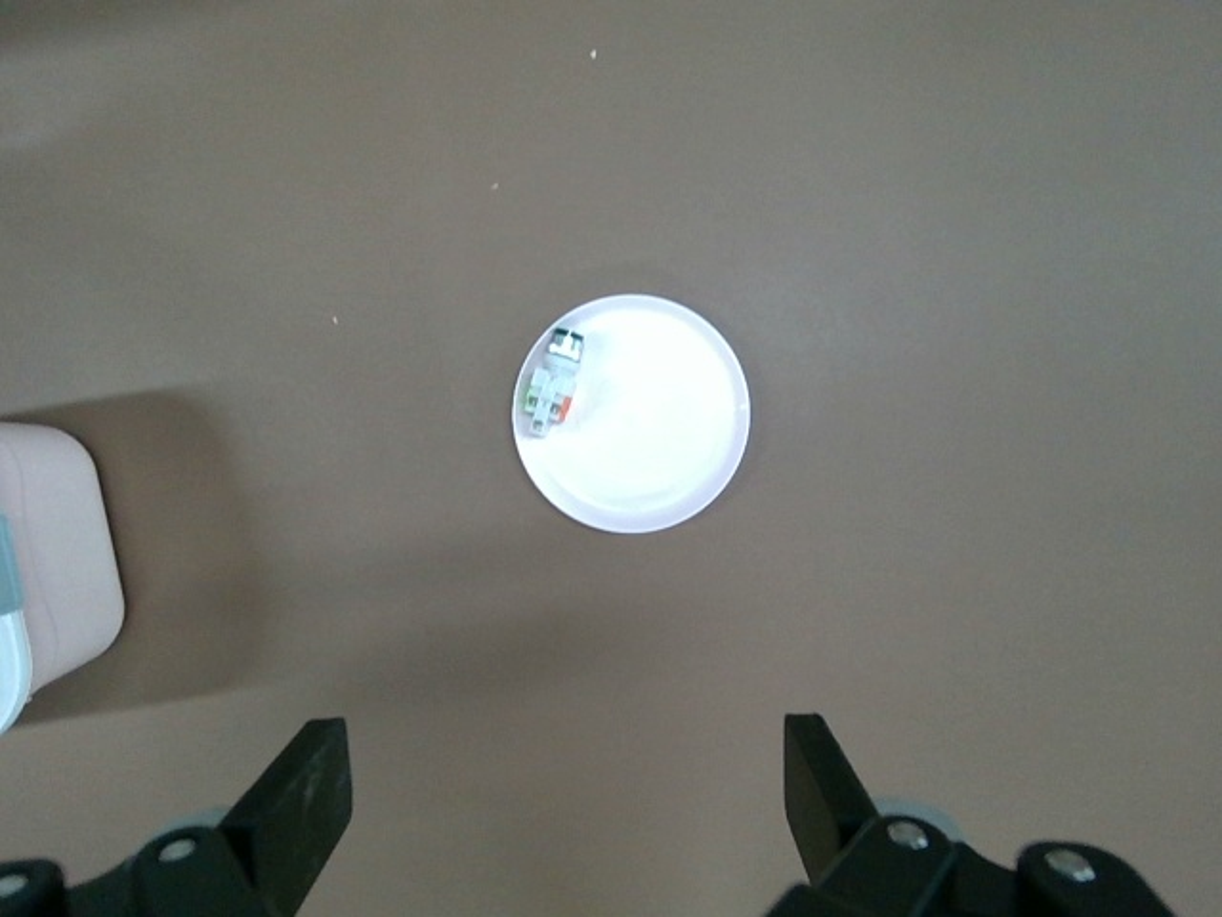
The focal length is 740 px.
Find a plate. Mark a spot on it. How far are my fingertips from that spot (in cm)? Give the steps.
Where the fingertips would meet: at (566, 730), depth ≈ 16.4 cm
Plate: at (646, 447), depth ≈ 59.1 cm
Forward = object depth - fingertip depth = 59.1 - 16.4 = 42.7 cm
Right of the fingertips ≈ 3.5 cm
Down from the fingertips ≈ -7.0 cm
Straight-line distance = √(forward² + right² + down²) = √(42.7² + 3.5² + (-7.0)²) = 43.4 cm
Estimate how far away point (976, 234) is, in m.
0.576
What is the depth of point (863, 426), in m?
0.588
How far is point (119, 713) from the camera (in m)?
0.620
